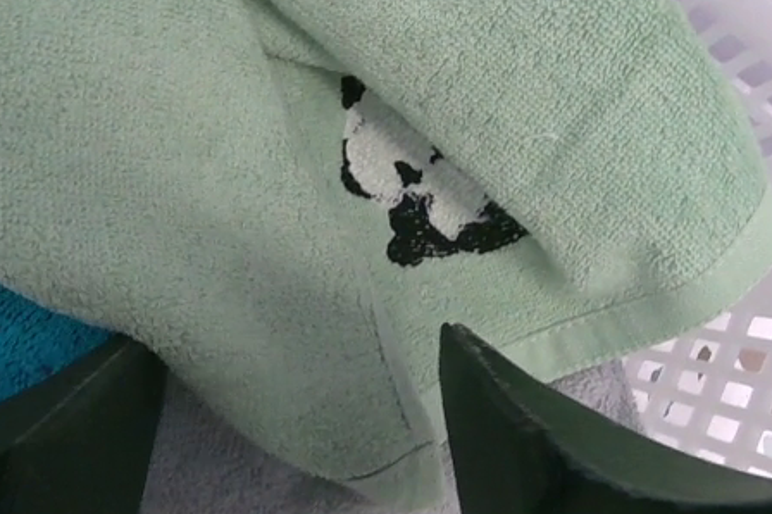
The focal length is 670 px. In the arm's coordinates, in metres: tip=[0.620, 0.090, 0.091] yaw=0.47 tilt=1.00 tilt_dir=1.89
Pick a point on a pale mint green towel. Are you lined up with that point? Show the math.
Pale mint green towel: pixel (71, 33)
Where the gripper would land if lowered vertically: (298, 338)
Gap right in the picture ≈ -0.050 m
Gap up in the picture ≈ 0.062 m
Picture right, in the arm's axes = (cos(yaw), sin(yaw)) = (cos(0.47), sin(0.47)) = (0.892, 0.453)
Picture up, in the arm's axes = (-sin(yaw), cos(yaw)) = (-0.453, 0.892)
Move = gap right · picture right + gap up · picture up = -0.050 · (0.892, 0.453) + 0.062 · (-0.453, 0.892) = (-0.073, 0.033) m
Target = tip + move = (0.620, 0.090) + (-0.073, 0.033) = (0.547, 0.123) m
Distance to move = √((-0.073)² + 0.033²) = 0.080 m
Lined up (within 0.02 m)? 0.080 ≥ 0.02, so no
